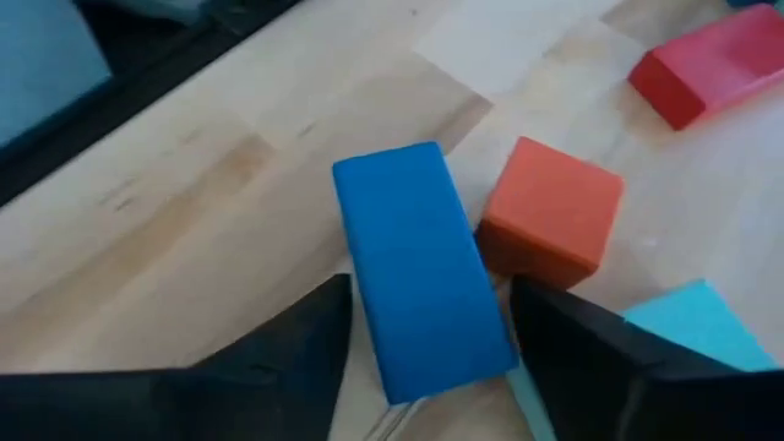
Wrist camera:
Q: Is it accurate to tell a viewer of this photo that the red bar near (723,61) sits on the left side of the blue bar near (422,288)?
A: no
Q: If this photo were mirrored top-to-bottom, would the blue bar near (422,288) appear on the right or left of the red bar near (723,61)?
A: left
